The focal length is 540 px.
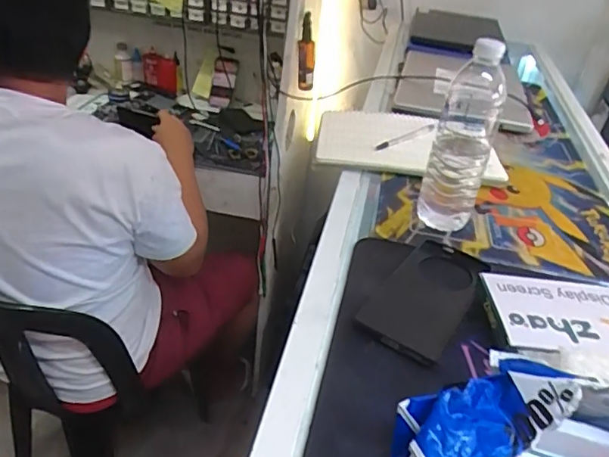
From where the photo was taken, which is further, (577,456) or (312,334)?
(312,334)

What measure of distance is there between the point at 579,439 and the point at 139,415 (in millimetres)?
1250

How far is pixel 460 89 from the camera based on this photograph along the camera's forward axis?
57.2 cm

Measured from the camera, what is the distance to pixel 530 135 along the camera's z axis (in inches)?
35.11

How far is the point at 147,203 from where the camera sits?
35.83 inches

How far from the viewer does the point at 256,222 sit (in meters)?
1.302

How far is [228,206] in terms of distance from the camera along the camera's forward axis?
4.188 ft

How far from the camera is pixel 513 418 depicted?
34.4cm

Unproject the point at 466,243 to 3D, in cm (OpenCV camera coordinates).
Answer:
(18.0, 1.6, 60.5)

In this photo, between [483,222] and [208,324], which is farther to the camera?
[208,324]

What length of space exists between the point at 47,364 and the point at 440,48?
1057 mm

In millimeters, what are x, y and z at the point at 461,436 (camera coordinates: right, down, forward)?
(95, 127, 330)

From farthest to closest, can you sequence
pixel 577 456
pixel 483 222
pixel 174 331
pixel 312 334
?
1. pixel 174 331
2. pixel 483 222
3. pixel 312 334
4. pixel 577 456

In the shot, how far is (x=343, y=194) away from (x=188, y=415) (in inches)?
39.09

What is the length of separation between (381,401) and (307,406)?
0.056 metres

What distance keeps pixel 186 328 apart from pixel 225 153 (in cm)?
41.6

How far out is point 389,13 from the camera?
1453 mm

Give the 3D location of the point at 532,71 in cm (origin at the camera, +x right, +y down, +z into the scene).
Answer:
(63.7, -43.8, 151.3)

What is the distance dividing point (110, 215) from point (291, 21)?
19.70 inches

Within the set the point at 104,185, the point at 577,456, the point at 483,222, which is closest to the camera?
the point at 577,456

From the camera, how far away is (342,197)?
2.101 ft

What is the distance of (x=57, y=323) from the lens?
87.8 cm

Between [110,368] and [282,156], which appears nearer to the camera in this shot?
[110,368]
